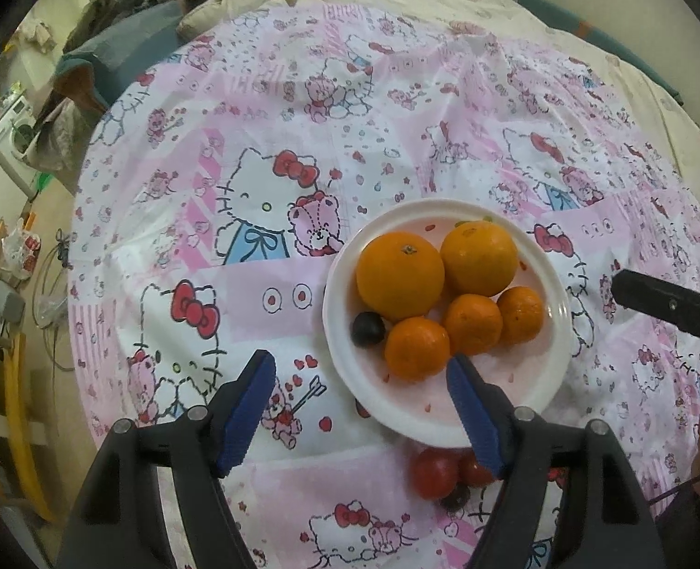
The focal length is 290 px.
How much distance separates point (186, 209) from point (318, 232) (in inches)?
4.81

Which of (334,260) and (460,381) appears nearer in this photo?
(460,381)

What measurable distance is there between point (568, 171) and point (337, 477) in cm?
40.3

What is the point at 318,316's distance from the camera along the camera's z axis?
202 mm

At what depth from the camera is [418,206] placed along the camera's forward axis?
0.756ft

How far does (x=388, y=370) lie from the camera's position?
19.1cm

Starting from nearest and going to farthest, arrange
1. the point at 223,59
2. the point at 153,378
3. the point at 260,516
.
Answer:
the point at 260,516, the point at 153,378, the point at 223,59

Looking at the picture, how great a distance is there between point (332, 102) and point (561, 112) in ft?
1.222

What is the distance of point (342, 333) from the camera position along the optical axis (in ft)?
0.624

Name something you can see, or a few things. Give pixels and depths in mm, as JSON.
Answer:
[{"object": "tablecloth", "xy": [275, 138], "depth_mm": 269}, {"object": "plate", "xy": [555, 350], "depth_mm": 177}]

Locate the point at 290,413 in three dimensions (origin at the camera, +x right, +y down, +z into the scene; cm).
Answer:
(-3.9, 8.2, 16.8)

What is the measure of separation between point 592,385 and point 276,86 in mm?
454

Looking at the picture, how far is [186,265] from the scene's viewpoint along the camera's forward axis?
198 mm

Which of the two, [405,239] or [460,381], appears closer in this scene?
[460,381]

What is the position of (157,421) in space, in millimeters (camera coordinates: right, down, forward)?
(-137, 97, 151)

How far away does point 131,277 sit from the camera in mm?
191

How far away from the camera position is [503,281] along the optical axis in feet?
0.614

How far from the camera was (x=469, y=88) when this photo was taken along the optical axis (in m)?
0.311
